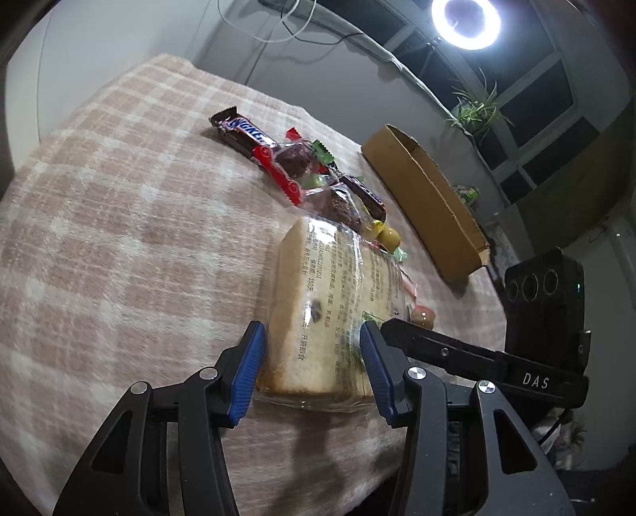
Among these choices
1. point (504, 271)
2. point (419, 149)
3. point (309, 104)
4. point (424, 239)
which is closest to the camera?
point (424, 239)

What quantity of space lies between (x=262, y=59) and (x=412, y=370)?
29.93 inches

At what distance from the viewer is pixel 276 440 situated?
100 millimetres

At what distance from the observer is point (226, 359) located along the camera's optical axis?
0.287 ft

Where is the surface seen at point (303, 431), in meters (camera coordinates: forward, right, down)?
(0.111, -0.006, 0.091)

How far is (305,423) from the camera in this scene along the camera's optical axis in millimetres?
114

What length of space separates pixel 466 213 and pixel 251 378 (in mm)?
468

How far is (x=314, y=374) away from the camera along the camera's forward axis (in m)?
0.104

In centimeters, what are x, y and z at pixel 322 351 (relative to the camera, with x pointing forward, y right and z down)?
(11.1, 0.4, 4.2)

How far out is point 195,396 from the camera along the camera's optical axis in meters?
0.064

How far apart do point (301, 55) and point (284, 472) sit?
79.9cm

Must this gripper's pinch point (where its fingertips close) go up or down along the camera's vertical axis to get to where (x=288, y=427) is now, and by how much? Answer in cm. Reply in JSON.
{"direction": "down", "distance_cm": 5.1}

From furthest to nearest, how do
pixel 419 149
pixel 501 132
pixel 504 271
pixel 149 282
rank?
pixel 501 132 > pixel 504 271 > pixel 419 149 > pixel 149 282

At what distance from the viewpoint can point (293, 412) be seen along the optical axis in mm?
114

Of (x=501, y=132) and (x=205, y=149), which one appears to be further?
(x=501, y=132)

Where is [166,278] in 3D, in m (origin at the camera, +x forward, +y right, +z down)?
(0.109, -0.075, 0.007)

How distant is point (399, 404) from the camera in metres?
0.068

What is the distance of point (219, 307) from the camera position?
4.74 inches

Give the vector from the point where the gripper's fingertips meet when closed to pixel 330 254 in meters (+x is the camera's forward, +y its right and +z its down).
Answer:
(0.009, 0.010, -0.040)

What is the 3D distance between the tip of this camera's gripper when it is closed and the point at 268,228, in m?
0.076

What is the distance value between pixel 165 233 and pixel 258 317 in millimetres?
72

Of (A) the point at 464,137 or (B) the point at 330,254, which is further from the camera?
(A) the point at 464,137

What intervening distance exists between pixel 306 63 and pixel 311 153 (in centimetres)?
57.9

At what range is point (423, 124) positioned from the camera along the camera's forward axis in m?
0.697

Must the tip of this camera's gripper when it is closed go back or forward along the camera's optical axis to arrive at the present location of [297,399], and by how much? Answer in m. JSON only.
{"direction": "back", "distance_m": 0.030}

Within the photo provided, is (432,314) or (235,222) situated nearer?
(235,222)

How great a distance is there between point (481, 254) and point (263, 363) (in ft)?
1.391
